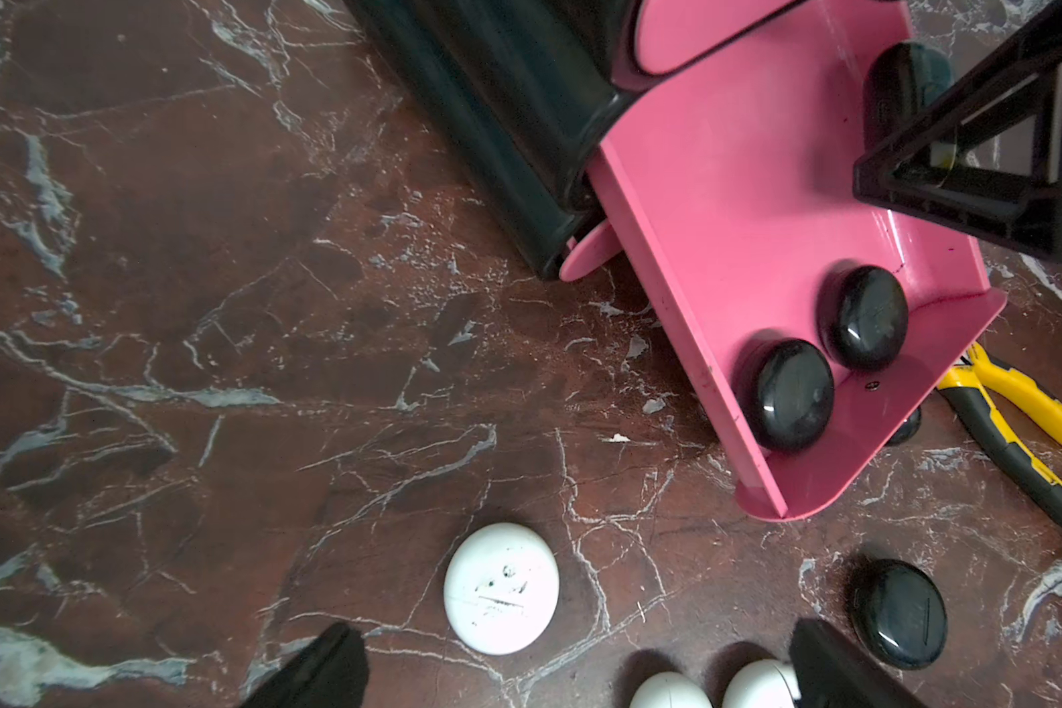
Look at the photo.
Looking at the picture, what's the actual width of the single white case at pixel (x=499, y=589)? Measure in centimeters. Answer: 4.9 centimeters
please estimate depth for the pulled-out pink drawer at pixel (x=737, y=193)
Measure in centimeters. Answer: 20.7 centimeters
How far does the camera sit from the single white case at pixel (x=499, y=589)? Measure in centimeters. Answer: 18.9 centimeters
